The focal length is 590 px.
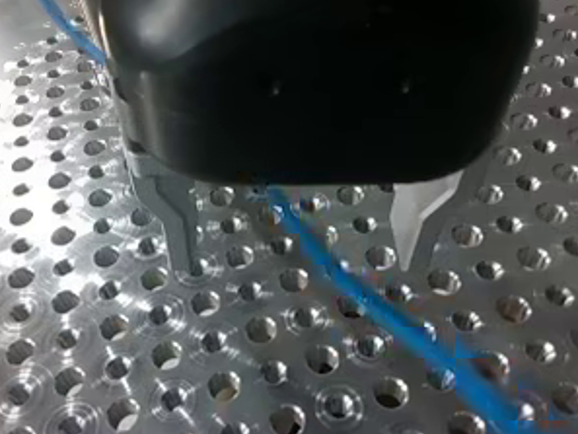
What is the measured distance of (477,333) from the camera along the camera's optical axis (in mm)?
168

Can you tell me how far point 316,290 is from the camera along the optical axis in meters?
0.180

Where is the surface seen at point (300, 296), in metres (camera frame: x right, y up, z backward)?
(0.004, -0.024, -0.179)

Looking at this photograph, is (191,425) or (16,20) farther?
(16,20)

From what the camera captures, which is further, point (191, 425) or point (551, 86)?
point (551, 86)

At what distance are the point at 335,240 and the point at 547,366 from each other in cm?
7.0

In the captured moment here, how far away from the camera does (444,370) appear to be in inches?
6.35

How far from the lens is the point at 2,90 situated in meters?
0.259

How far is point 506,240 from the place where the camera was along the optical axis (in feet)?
0.618

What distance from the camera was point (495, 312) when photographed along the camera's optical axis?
0.564 feet

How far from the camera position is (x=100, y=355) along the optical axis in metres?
0.169

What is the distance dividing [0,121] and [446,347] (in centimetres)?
19.8

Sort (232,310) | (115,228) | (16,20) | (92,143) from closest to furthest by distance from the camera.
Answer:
(232,310) < (115,228) < (92,143) < (16,20)

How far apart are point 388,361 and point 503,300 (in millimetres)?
40

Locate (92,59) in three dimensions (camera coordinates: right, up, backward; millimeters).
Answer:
(-90, 72, -269)

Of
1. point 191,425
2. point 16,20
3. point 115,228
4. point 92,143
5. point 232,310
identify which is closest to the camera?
point 191,425

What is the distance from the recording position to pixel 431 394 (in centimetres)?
15.7

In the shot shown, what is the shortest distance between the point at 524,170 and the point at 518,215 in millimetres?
21

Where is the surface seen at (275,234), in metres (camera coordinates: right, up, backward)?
(-0.005, -0.006, -0.196)

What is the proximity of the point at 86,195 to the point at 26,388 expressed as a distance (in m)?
0.076

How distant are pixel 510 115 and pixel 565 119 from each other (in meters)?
0.018

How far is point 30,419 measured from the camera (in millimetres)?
157

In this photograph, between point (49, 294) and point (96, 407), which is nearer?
point (96, 407)
